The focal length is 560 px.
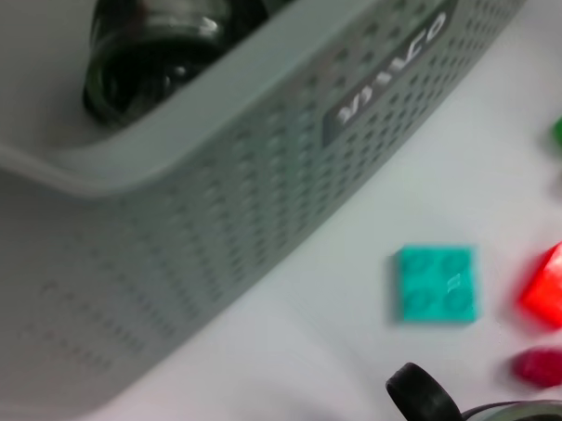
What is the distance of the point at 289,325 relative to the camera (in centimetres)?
24.6

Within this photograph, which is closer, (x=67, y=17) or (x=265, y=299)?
(x=265, y=299)

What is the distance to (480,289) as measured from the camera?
25.2 cm

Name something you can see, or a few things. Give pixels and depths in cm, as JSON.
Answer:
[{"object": "red block", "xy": [554, 284], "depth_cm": 24.1}, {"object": "teal block", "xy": [436, 284], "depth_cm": 24.3}]

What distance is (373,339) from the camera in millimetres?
244

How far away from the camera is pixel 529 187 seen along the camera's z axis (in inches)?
10.58

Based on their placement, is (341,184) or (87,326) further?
(341,184)

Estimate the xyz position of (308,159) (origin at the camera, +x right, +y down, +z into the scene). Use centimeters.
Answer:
(0.8, -1.5, 17.0)

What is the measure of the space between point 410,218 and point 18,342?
18.2 cm

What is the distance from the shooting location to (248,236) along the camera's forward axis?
18.0 cm

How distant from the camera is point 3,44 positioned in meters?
0.299

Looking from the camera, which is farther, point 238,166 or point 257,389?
point 257,389

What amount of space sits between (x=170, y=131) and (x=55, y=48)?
233 mm

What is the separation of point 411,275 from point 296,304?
5.1cm

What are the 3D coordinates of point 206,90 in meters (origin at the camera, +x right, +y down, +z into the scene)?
(-0.013, -0.022, 0.102)

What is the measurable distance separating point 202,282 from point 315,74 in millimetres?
82

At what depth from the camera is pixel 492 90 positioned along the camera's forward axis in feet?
0.940

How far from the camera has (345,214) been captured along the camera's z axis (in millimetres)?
264
